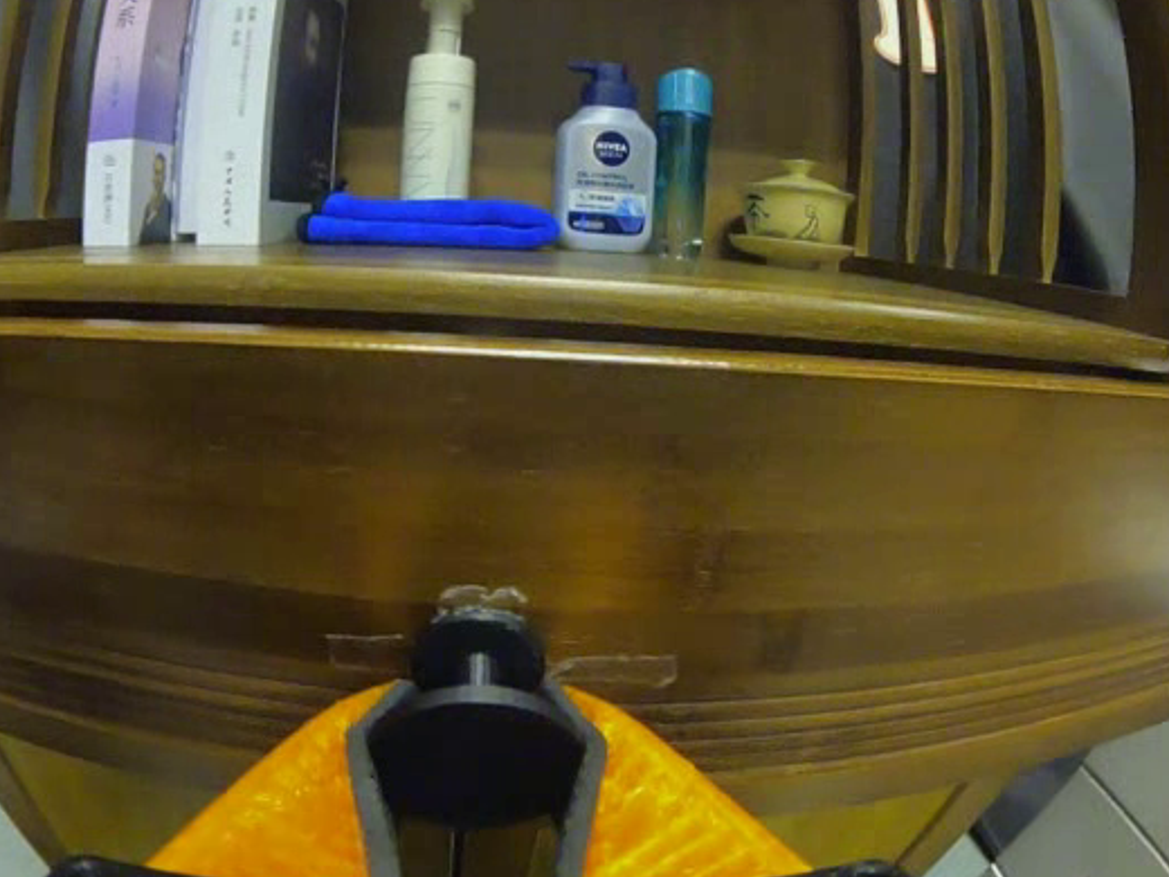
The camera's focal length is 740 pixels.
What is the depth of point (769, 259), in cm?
44.5
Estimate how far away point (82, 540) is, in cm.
15.2
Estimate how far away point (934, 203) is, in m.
0.39
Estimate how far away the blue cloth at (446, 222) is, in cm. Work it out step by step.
Physical size ≈ 13.1 cm
Edges: (304, 218), (556, 226)
Apparent size = sqrt((556 - 304)^2 + (226 - 218)^2) = 252 px
Depth = focal length * physical size / apparent size = 740 * 13.1 / 252 = 38.5 cm
